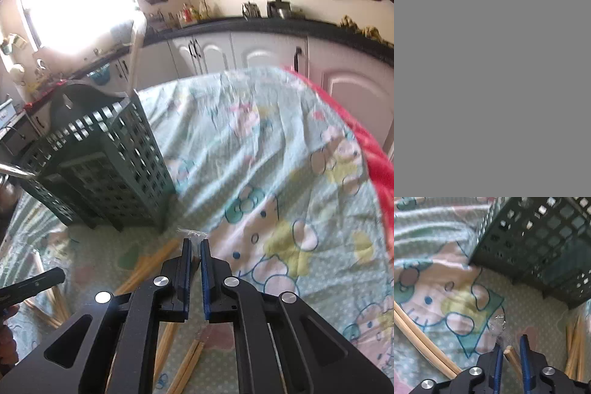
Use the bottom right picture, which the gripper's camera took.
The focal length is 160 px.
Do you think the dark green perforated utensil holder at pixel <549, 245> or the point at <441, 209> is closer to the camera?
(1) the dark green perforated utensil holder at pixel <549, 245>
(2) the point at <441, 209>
(1)
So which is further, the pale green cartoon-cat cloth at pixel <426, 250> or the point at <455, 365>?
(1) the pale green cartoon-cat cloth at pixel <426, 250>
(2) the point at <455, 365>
(1)
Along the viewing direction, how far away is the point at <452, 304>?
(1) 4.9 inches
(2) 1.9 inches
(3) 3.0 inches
(1)
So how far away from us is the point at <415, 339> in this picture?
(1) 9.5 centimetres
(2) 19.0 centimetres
(1)
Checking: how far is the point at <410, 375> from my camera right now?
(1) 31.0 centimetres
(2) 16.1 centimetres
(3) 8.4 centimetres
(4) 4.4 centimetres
(3)
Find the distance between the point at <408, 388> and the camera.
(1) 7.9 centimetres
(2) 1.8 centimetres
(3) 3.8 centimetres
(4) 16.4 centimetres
(1)
